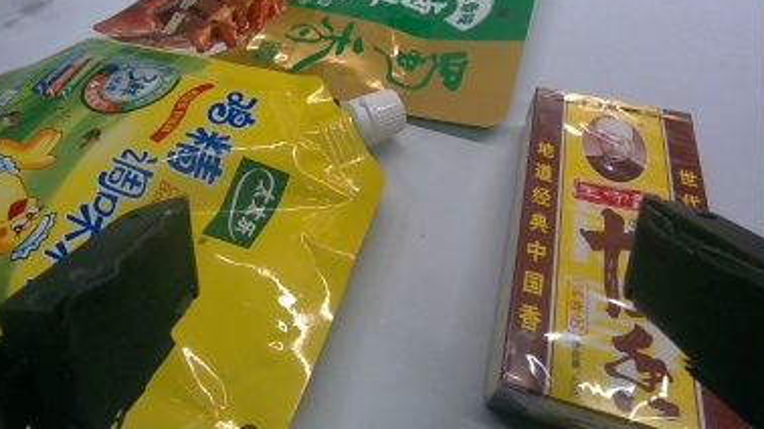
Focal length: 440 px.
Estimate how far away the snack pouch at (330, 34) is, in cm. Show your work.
Physical size ~ 22.8 cm
Edge pixels: (104, 34), (526, 34)
Size in the image = 526 - 104 = 422 px
Depth = focal length * physical size / size in the image = 440 * 22.8 / 422 = 23.8 cm
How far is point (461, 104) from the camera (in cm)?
20.2
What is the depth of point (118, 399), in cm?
6.4
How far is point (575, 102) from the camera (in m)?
0.17
